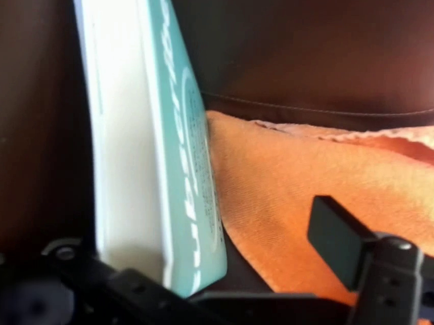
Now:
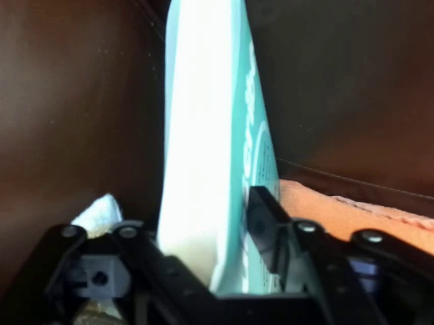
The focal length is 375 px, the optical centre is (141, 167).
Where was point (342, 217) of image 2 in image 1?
[269, 141]
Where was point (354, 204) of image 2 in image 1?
[273, 127]
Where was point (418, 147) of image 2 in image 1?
[338, 72]
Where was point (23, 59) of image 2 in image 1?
out of view
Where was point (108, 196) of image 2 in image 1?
moved
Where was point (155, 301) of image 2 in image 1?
on the gripper
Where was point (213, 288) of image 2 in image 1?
on the gripper
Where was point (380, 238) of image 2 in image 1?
on the gripper
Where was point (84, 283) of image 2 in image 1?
on the gripper
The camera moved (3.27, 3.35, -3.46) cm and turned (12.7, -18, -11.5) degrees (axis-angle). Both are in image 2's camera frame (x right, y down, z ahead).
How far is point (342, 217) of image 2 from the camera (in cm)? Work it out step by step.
Match in image 1: (269, 141)
Lens distortion: small
Without the rotation = (269, 141) rotated by (-12.7, 18, 11.5) degrees = (420, 273)
Disparity in x = 420 - 342 = 78 px
Pixels from centre = 420 - 141 = 279 px
Depth = (focal length * move right - pixels from centre * move ahead) / disparity = (375 * 3.27 - 279 * (-3.46)) / 78 = (1226.25 - (-965.34)) / 78 = 2191.59 / 78 = 28.1 cm
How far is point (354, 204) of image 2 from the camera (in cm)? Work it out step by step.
Match in image 1: (273, 127)
Lens distortion: small
Without the rotation = (273, 127) rotated by (-12.7, 18, 11.5) degrees = (427, 257)
Disparity in x = 427 - 354 = 73 px
Pixels from centre = 427 - 141 = 286 px
Depth = (focal length * move right - pixels from centre * move ahead) / disparity = (375 * 3.27 - 286 * (-3.46)) / 73 = (1226.25 - (-989.56)) / 73 = 2215.81 / 73 = 30.4 cm
